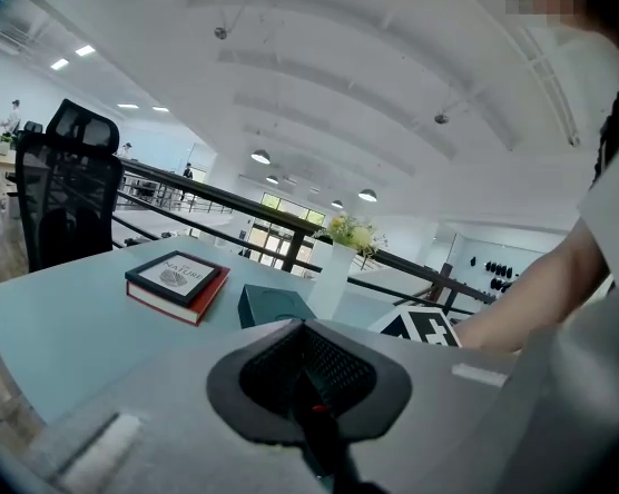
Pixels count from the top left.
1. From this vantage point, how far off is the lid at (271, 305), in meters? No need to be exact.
0.35 meters
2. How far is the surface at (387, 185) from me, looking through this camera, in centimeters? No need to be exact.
547 centimeters
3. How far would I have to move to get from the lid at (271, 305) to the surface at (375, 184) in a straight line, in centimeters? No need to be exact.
635 centimeters
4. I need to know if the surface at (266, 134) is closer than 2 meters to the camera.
no
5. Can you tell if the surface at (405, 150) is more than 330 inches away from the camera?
no
